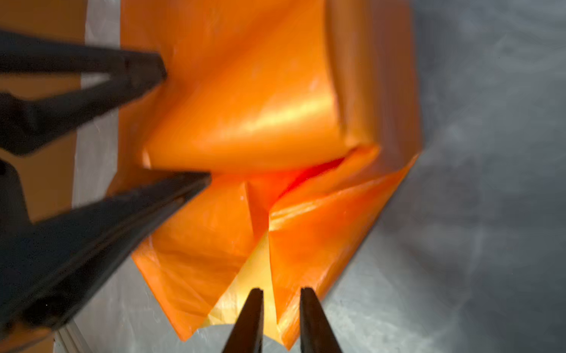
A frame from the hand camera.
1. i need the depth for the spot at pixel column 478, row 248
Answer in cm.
Around 10.0 cm.
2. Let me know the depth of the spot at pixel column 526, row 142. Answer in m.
Around 0.090 m.
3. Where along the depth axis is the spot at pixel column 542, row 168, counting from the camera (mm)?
Around 88 mm.
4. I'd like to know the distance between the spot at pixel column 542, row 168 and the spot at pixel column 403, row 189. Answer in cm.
Around 4.5 cm.
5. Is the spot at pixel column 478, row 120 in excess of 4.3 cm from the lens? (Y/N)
Y.
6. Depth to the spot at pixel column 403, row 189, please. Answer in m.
Around 0.117 m.
